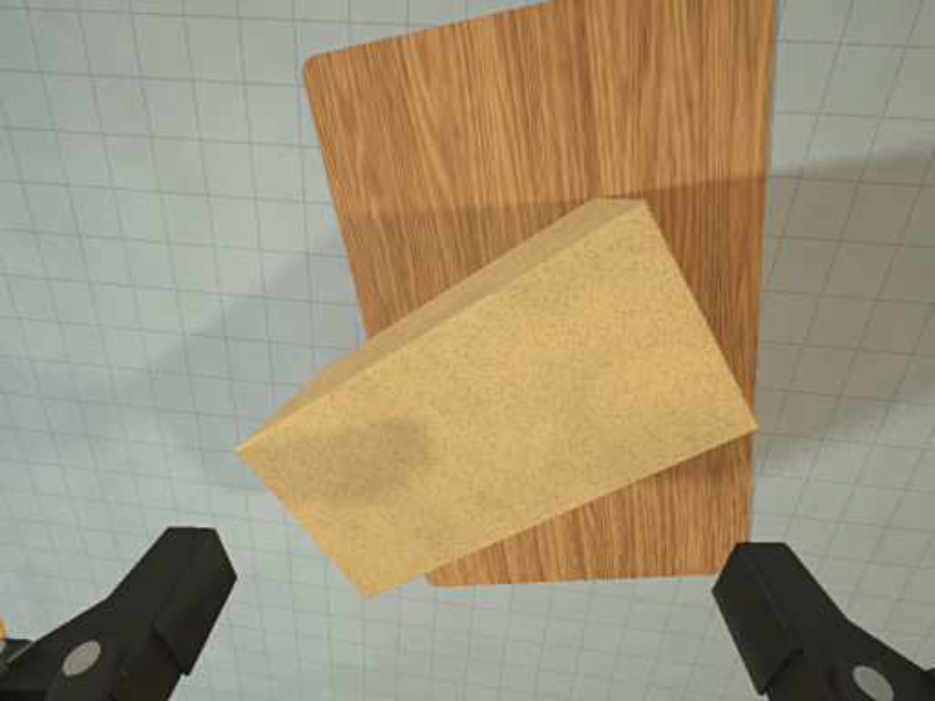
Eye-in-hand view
Lining the jaws up with the point at (311, 652) requires a translation of 12.2 centimetres left and 28.2 centimetres down.
Lining the jaws up with the point at (621, 130) requires a translation of 6.4 centimetres right and 6.8 centimetres up.
Lining the jaws up with the point at (672, 570) requires a translation of 12.4 centimetres right and 17.3 centimetres down.
